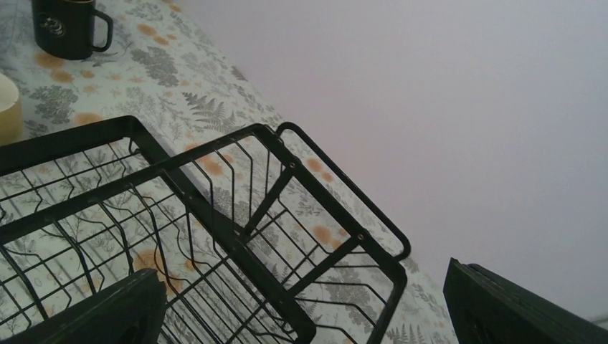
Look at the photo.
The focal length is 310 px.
Please estimate how far the cream-white mug @ (11, 115) lies ahead of the gripper tips along its pointing axis. Use cm.

approx. 26.4 cm

How far to the side of the end effector does the cream-white mug @ (11, 115) lie? Use cm.

left 34.6 cm

